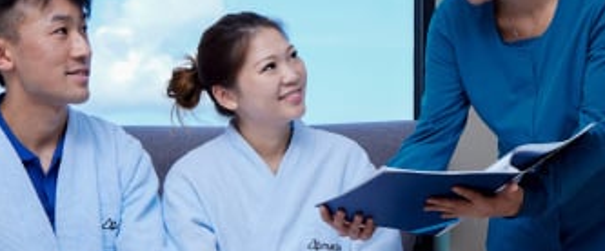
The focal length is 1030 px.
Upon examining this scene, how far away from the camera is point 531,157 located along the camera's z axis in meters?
1.44

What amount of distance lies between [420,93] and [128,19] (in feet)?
2.56

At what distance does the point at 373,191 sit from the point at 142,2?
1109mm

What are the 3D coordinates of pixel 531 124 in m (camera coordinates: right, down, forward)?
(0.38, 0.00, 1.70)

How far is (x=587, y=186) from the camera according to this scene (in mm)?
1649

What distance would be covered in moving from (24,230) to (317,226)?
51 cm

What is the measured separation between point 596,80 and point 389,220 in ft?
1.31

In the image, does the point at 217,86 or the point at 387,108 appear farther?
the point at 387,108

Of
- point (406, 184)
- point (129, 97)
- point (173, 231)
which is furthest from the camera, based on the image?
point (129, 97)

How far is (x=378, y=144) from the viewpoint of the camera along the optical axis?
2170 mm

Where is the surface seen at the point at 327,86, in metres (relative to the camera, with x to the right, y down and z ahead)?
(0.06, -0.10, 2.61)

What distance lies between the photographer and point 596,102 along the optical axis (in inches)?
62.9

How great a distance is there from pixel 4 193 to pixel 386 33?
51.2 inches

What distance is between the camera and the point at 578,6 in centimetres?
166

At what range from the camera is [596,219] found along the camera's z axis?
1.72 meters

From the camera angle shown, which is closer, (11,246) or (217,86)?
(11,246)

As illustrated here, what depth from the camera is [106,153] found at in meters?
1.75

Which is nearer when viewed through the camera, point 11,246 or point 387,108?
point 11,246

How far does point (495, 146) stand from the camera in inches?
101

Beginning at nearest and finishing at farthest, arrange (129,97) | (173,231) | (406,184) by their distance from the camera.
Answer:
1. (406,184)
2. (173,231)
3. (129,97)

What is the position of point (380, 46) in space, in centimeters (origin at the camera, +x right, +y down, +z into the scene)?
(20, -20, 266)

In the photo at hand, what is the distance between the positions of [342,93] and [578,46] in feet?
3.41

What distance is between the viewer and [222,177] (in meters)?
1.86
